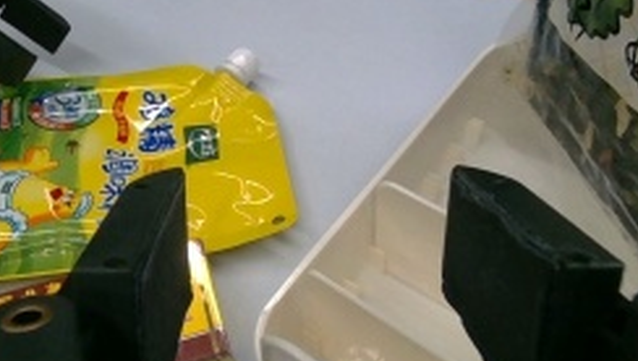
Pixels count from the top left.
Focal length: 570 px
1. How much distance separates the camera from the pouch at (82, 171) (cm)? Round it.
30
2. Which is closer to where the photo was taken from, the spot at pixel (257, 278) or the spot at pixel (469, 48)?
spot at pixel (257, 278)
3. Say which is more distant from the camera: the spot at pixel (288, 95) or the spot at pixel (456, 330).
spot at pixel (288, 95)
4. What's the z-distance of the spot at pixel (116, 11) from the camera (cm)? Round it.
43
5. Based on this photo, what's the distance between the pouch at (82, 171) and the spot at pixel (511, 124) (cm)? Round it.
24
